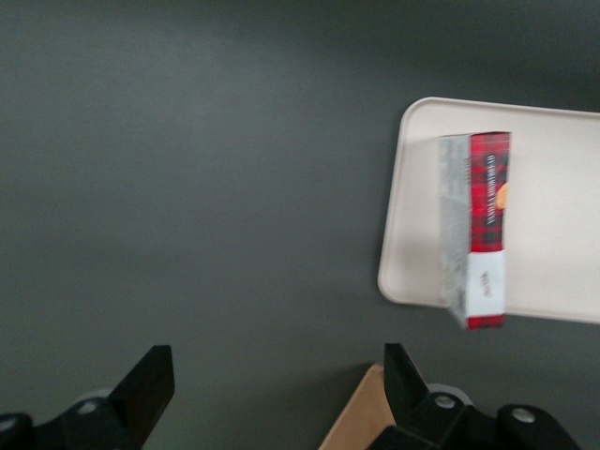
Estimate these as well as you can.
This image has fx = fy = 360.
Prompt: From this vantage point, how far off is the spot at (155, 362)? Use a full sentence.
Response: The depth of the spot at (155, 362) is 13.2 cm.

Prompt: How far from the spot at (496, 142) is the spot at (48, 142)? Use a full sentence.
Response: A string stretched from the spot at (48, 142) to the spot at (496, 142) would measure 53.0 cm.

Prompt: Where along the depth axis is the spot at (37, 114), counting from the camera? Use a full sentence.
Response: The spot at (37, 114) appears at a camera distance of 46.5 cm.

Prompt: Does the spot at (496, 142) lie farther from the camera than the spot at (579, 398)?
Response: no

